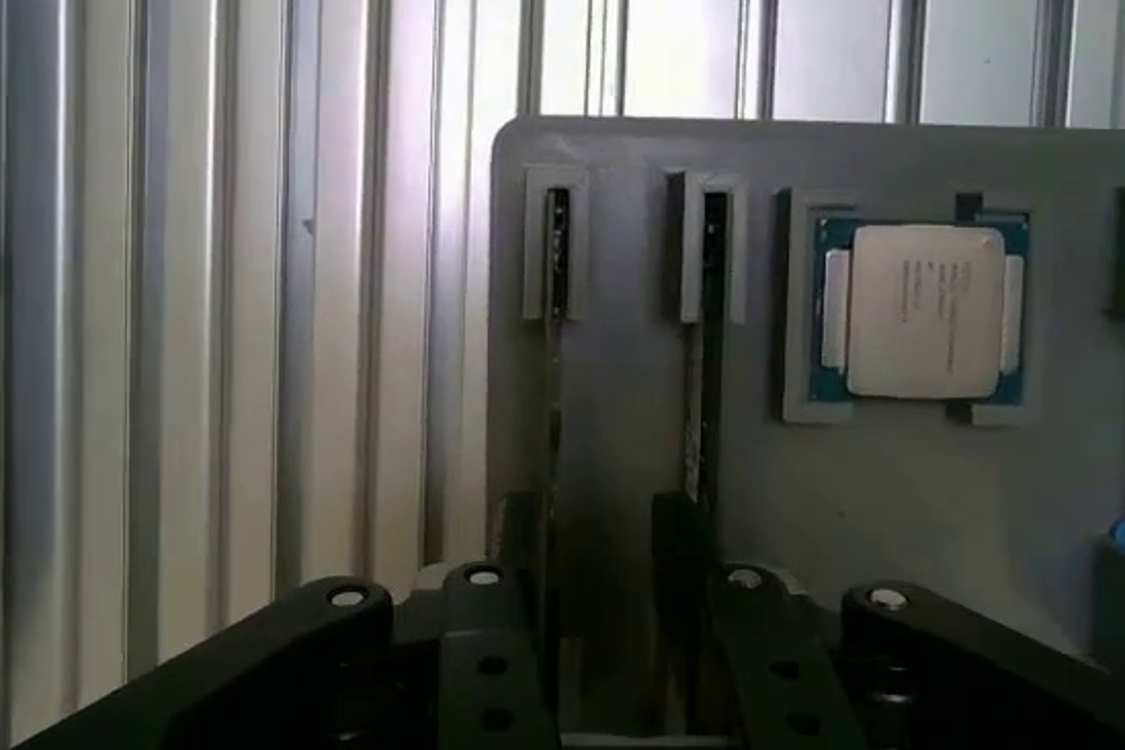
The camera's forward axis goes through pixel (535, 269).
Operator: Identify the processor chip and give its position relative to the camera as x, y, z in mm, using the axes x right, y down, z forward.
Robot: (92, 9, 194)
